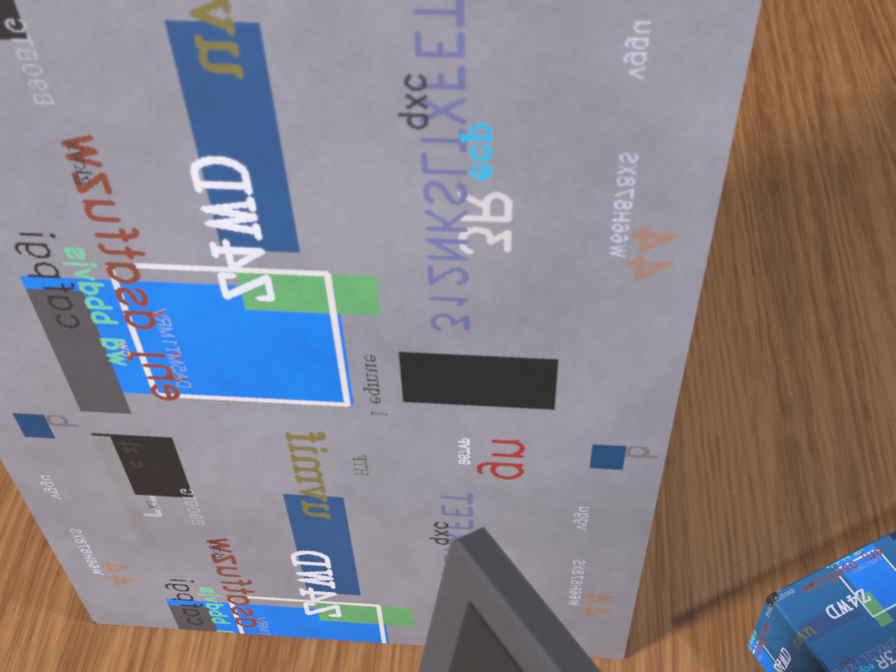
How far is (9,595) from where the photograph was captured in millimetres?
423

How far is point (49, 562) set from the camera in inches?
17.02

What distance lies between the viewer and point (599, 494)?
12.63 inches

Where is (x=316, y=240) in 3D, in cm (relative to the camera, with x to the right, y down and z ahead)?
(-3.0, -2.2, 25.3)

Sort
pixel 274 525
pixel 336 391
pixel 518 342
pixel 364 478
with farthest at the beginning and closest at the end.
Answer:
pixel 274 525 > pixel 364 478 > pixel 336 391 > pixel 518 342

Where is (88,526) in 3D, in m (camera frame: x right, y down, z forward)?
(-0.117, 0.062, 0.360)

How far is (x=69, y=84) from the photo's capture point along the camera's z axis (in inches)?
8.88

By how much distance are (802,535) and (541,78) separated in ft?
0.913

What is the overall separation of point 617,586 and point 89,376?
0.583ft

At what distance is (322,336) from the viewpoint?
0.278 metres

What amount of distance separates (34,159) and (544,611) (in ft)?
0.475

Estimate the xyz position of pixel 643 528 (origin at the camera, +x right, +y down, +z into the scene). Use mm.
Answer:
(58, 58, 332)

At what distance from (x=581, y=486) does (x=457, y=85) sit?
141 millimetres

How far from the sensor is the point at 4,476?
46.0 centimetres

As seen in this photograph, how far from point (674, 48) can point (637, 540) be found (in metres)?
0.175

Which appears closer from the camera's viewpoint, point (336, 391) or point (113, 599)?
point (336, 391)

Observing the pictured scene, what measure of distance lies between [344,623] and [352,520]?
0.230 feet

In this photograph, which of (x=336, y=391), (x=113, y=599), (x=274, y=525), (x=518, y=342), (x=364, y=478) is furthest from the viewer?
(x=113, y=599)

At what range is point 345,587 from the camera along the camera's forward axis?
1.233 ft

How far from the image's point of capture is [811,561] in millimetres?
424

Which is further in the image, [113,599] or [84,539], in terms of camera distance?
[113,599]

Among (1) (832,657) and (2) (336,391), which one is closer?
(2) (336,391)

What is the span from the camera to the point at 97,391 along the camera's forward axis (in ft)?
0.997
